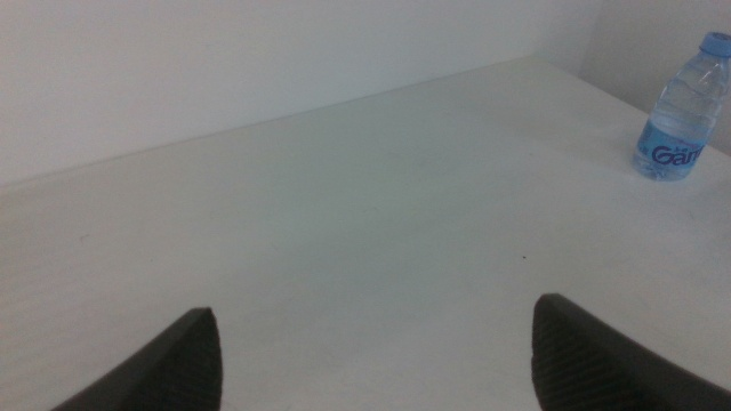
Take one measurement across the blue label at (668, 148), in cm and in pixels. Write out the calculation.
Actual size ≈ 3.1 cm
Opposite edges: (663, 164), (673, 137)
Size in pixels = √((673 − 663)² + (164 − 137)²) = 29 px
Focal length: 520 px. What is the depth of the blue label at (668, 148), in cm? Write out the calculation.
Distance from the camera = focal length × actual size / size in pixels = 520 × 3.1 / 29 = 55.6 cm
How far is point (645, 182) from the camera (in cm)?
63.2
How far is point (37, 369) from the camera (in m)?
0.403
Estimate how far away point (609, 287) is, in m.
0.490
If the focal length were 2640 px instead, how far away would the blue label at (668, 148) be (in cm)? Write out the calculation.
Distance from the camera = focal length × actual size / size in pixels = 2640 × 3.1 / 29 = 282.2 cm
